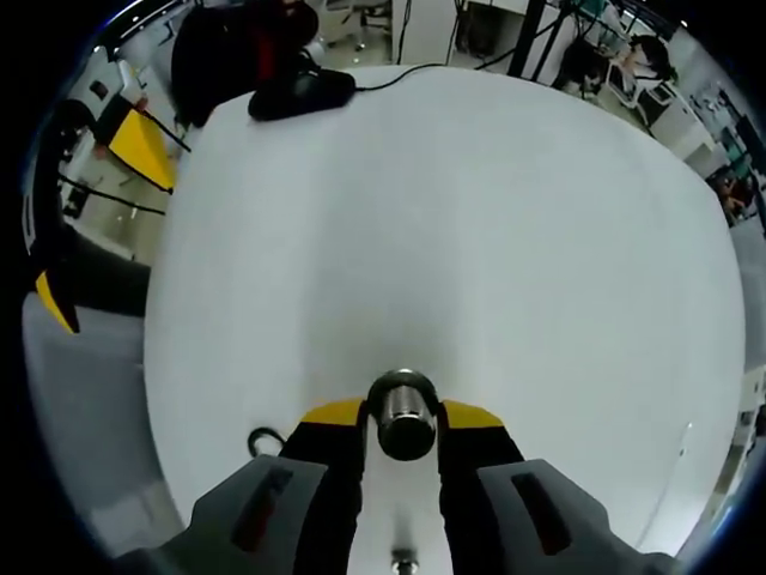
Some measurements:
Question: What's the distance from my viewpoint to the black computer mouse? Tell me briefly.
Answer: It's about 16.8 cm away.

